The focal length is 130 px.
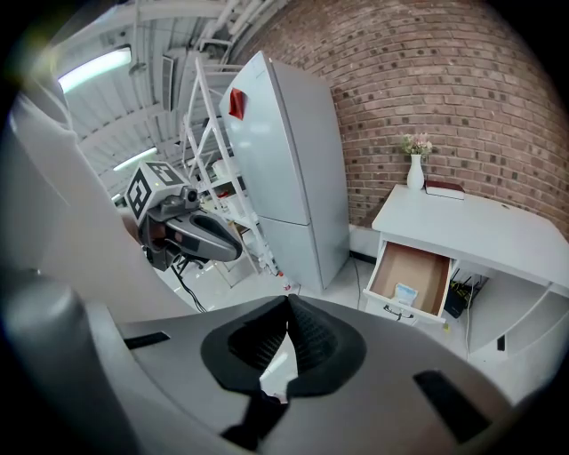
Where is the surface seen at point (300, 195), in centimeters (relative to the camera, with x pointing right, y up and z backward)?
(7.7, 15.8, -65.5)

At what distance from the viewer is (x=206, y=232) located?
0.175m

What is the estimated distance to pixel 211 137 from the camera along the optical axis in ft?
3.239

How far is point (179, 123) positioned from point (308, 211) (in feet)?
14.038

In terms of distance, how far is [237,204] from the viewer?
1.260 meters

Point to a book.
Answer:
[443, 188]

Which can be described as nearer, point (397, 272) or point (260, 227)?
point (397, 272)

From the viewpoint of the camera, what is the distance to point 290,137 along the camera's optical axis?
530 millimetres

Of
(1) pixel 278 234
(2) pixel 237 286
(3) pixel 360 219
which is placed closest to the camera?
(1) pixel 278 234

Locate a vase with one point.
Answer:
(416,171)

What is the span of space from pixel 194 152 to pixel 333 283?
2289mm

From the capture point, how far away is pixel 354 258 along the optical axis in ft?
4.342

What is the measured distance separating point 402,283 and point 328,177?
0.712m

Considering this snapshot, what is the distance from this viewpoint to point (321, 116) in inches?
25.71

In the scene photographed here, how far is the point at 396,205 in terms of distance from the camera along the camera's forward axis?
21.04 inches

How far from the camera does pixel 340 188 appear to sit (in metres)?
0.937

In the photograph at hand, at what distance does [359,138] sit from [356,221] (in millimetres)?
721

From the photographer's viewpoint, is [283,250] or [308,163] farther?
[283,250]

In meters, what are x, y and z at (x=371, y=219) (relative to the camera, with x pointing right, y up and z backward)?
(0.748, 0.068, -1.057)
